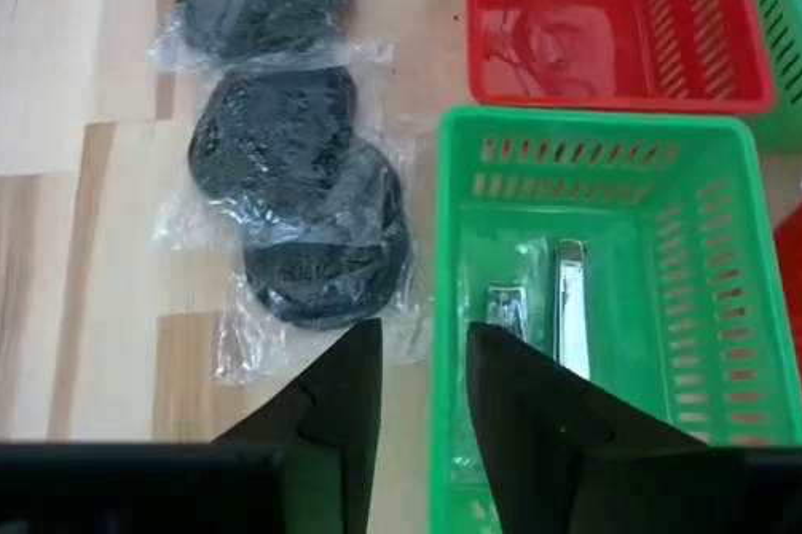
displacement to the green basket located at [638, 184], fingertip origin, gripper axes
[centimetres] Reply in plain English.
Looks like 10.1 centimetres to the right, 0.5 centimetres up and 11.8 centimetres forward.
